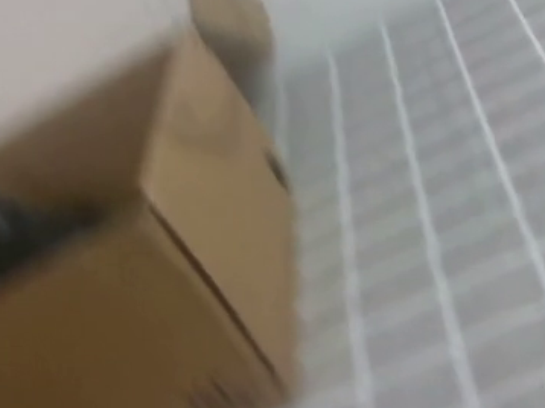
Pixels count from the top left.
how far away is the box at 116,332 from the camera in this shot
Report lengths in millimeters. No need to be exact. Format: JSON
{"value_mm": 424}

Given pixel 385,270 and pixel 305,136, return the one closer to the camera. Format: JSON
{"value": "pixel 385,270"}

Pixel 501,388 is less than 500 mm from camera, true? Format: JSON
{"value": true}

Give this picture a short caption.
Blurry cardboard box beside a lined grey surface

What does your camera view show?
A blurry, tilted view shows a brown cardboard box with a dark object partly visible at the left edge, beside a grey surface crossed by pale lines.

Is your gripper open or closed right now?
I can't tell, because no gripper fingers can be clearly made out in this view.

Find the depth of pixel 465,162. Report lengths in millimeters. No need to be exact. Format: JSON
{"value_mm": 534}

